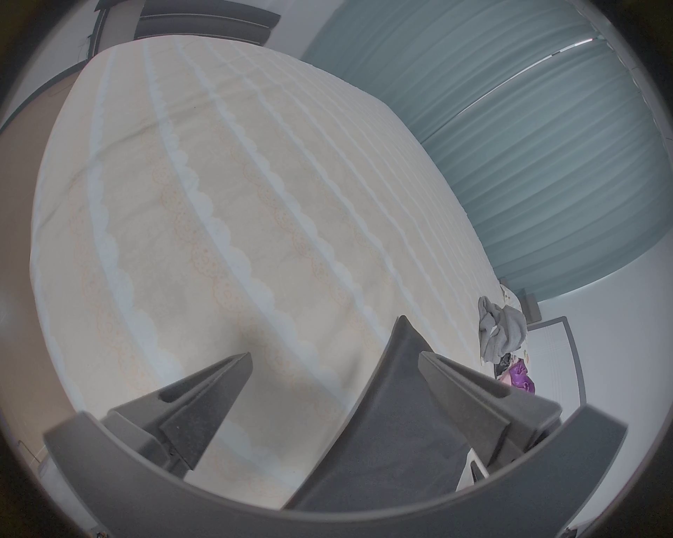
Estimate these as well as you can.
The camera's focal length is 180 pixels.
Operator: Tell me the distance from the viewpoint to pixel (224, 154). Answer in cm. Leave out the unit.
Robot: 14.1
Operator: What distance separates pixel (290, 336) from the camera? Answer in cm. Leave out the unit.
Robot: 12.6
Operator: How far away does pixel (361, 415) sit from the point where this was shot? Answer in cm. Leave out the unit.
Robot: 12.3
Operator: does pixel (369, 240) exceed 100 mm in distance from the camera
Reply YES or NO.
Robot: YES.
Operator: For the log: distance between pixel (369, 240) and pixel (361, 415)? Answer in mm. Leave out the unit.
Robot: 186
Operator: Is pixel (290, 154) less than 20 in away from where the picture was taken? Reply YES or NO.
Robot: YES.
